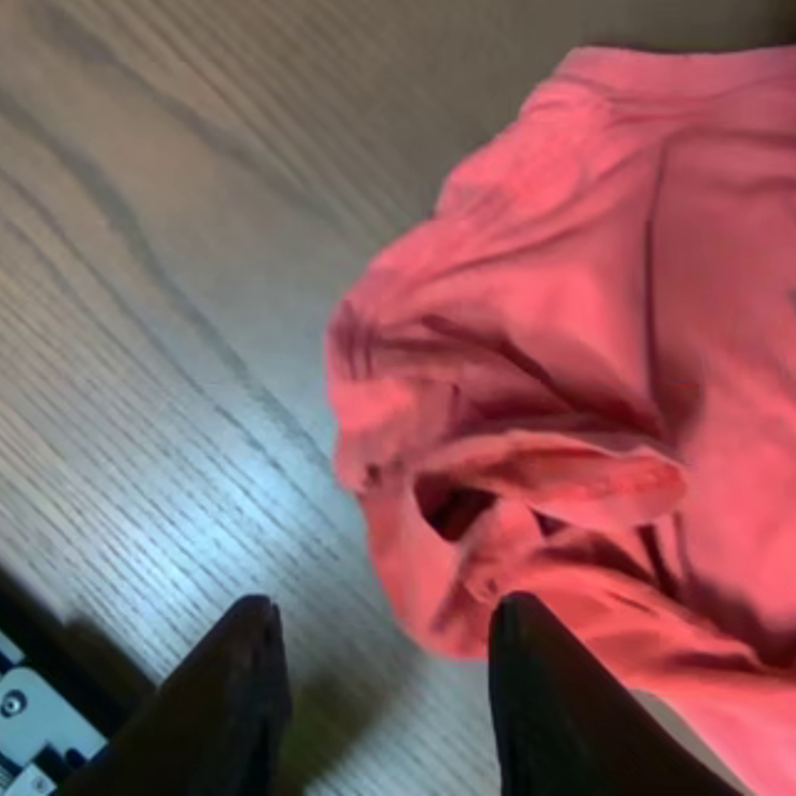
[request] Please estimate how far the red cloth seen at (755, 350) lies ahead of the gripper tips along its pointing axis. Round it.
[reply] Approximately 21 centimetres
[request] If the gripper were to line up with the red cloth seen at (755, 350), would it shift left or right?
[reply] Right
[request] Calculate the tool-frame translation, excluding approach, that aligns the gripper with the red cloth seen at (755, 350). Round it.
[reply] 14 centimetres to the right; 6 centimetres down
